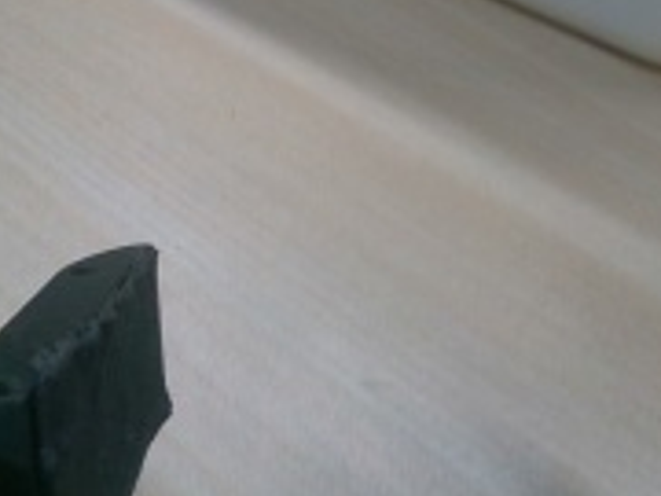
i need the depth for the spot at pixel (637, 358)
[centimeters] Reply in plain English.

The camera is separated from the spot at pixel (637, 358) by 13.9 cm.

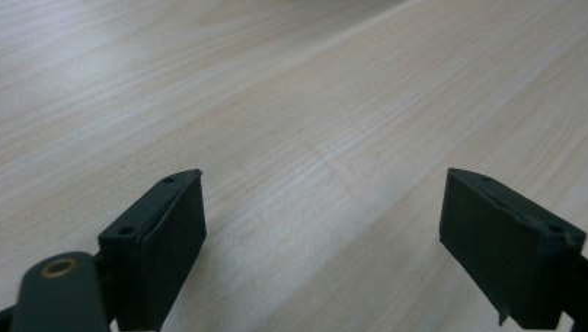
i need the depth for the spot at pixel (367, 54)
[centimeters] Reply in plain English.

The camera is separated from the spot at pixel (367, 54) by 16.6 cm.

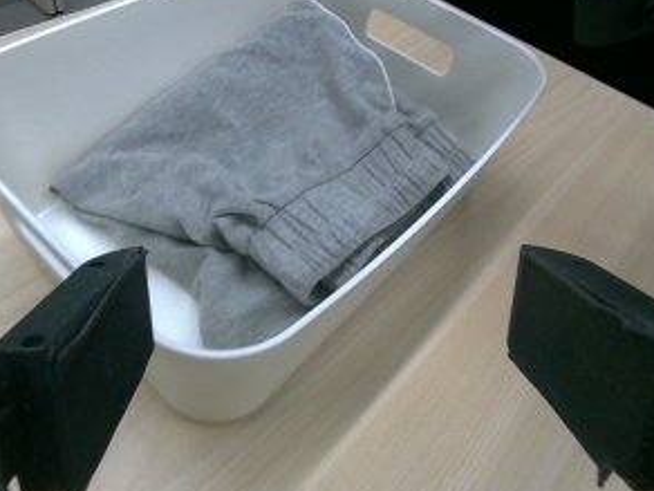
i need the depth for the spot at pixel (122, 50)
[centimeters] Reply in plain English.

The camera is separated from the spot at pixel (122, 50) by 27.2 cm.

